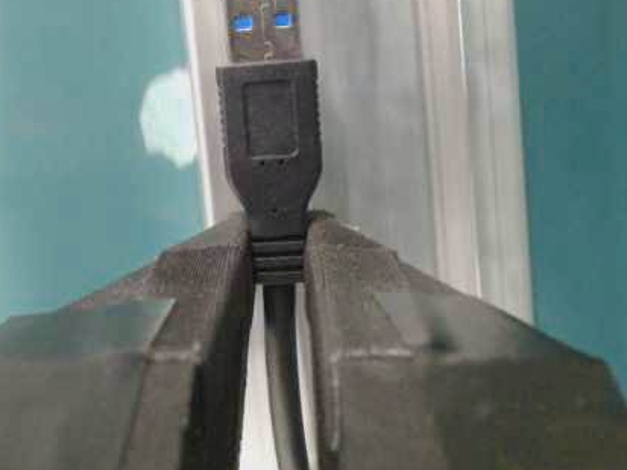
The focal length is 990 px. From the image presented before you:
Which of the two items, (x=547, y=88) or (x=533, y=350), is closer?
(x=533, y=350)

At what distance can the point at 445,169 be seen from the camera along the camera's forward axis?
18.3 cm

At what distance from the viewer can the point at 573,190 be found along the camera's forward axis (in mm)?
210

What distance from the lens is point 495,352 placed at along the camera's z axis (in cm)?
9.3

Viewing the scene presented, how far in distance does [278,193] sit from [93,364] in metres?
0.054

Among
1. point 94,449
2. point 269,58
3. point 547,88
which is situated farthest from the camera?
point 547,88

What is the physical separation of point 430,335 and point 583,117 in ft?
0.407

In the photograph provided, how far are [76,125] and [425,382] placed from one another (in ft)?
0.409

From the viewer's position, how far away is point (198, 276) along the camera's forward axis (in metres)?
0.118

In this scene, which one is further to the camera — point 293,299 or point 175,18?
point 175,18

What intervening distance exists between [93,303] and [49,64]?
0.316 ft

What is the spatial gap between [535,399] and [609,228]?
13.8 centimetres

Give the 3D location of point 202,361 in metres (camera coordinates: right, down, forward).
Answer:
(-0.012, 0.014, 0.107)

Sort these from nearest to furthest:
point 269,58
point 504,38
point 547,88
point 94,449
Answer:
point 94,449
point 269,58
point 504,38
point 547,88

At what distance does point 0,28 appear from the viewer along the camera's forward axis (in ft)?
0.616

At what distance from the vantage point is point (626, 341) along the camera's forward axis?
217 millimetres

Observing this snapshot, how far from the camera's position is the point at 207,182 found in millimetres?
196

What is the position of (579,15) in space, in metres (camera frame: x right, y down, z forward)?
(0.055, -0.045, 0.204)

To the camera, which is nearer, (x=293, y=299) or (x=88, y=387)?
(x=88, y=387)

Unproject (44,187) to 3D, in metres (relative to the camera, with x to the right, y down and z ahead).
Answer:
(-0.053, -0.009, 0.194)

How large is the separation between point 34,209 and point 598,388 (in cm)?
13.7

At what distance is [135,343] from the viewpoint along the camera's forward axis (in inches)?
3.79

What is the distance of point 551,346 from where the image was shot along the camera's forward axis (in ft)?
0.312
